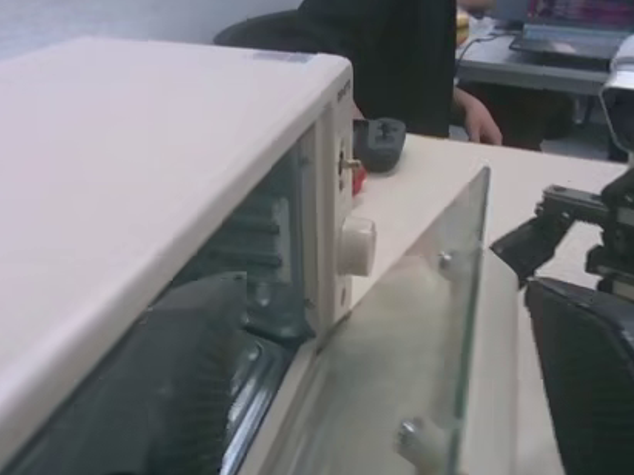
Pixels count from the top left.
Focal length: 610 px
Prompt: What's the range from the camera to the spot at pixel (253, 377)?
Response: The estimated depth of the spot at pixel (253, 377) from the camera is 33.4 cm.

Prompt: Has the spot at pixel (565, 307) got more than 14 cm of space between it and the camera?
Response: No

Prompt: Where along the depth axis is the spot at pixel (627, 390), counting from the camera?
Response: The depth of the spot at pixel (627, 390) is 6.7 cm.

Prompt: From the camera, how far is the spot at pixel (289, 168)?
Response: The estimated depth of the spot at pixel (289, 168) from the camera is 31.8 cm.

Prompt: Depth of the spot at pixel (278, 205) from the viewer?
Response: Seen from the camera, the spot at pixel (278, 205) lies at a depth of 32.9 cm.

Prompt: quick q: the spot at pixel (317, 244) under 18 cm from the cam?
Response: No

